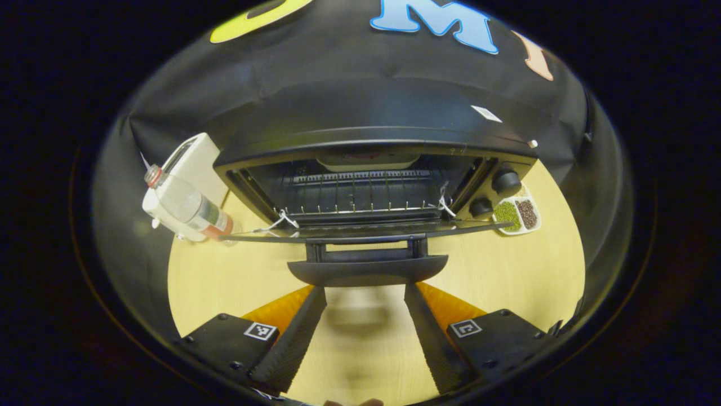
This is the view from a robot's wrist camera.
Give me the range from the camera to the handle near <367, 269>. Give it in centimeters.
10.5
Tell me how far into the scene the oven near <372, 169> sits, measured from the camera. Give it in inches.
10.3
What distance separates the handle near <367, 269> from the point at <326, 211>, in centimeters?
15.2
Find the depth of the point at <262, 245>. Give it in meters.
0.273
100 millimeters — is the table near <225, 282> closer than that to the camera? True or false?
False.
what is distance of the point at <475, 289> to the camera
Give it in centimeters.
20.2
